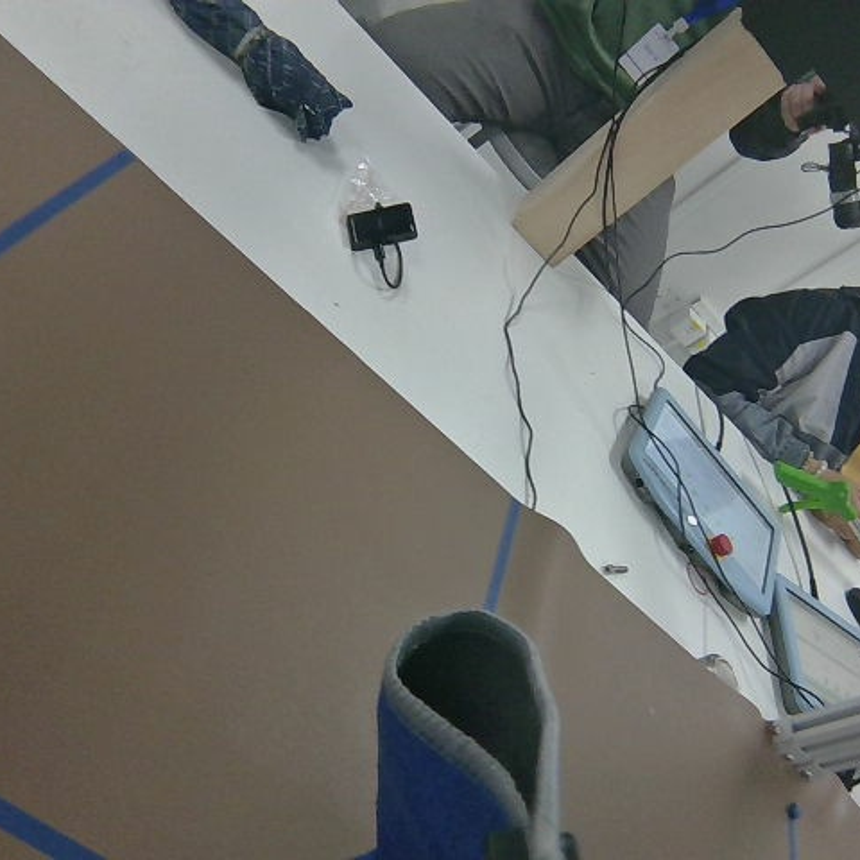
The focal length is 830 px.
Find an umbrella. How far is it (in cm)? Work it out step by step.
Location: (283, 81)
Endpoints: (243, 72), (280, 35)
Apparent size = sqrt((280 - 243)**2 + (72 - 35)**2) = 52 px
Actual size ~ 5.6 cm
Distance = focal length * actual size / apparent size = 830 * 5.6 / 52 = 89.4 cm
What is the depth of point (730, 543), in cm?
110.8
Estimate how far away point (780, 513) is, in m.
1.409
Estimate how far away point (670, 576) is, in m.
1.066
